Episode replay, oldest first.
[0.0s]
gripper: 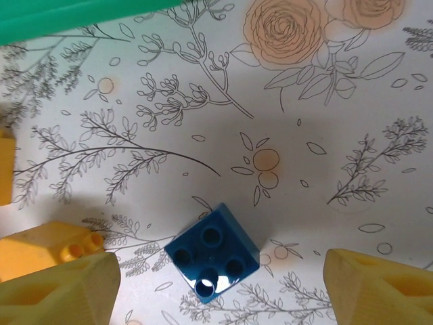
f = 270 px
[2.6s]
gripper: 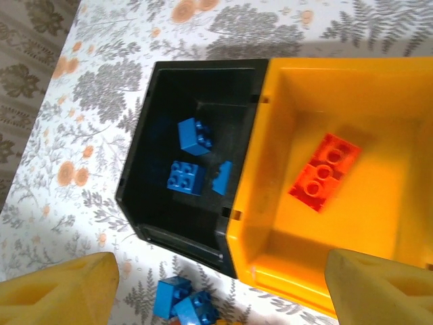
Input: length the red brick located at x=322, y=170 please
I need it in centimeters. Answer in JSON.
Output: {"result_cm": 6.2}
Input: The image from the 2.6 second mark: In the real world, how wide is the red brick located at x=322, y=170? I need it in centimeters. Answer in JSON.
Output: {"result_cm": 3.0}
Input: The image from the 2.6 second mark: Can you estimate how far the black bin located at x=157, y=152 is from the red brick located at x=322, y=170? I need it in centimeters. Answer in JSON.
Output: {"result_cm": 16.1}
